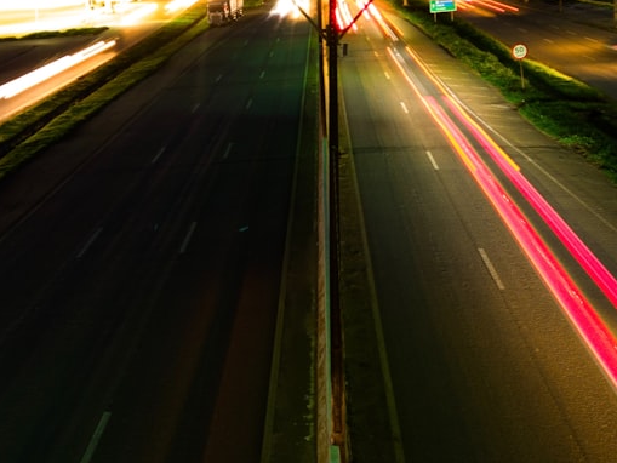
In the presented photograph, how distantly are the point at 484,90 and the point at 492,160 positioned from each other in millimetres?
15407

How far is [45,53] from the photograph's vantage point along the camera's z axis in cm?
6577

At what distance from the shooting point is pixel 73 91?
157 ft

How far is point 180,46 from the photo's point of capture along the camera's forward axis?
223ft

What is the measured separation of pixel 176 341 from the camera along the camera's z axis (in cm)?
1681

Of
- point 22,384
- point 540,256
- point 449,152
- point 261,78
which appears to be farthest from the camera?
point 261,78

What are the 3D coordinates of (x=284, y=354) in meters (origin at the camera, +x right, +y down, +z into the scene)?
(-0.41, 2.07, 16.04)

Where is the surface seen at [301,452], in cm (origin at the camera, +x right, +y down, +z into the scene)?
(-9, 295, 1279)

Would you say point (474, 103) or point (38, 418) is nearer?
point (38, 418)

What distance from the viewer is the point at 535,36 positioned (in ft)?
215

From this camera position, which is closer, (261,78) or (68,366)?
(68,366)

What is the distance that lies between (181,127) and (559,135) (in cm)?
1486

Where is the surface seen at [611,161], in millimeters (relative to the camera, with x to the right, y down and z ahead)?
(9130, -2102, 28077)

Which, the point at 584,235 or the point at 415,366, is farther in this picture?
the point at 584,235

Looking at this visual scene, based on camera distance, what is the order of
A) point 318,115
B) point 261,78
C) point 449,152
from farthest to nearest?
point 261,78, point 318,115, point 449,152

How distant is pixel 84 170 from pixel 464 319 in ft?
58.9

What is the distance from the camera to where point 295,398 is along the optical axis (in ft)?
47.4

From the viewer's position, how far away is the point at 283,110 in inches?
1591

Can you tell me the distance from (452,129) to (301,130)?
576 centimetres

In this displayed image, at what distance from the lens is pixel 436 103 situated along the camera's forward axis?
40.9m

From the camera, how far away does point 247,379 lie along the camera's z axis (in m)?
15.1

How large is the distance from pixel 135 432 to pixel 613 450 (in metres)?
6.53

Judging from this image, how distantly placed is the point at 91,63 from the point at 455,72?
23.9 metres
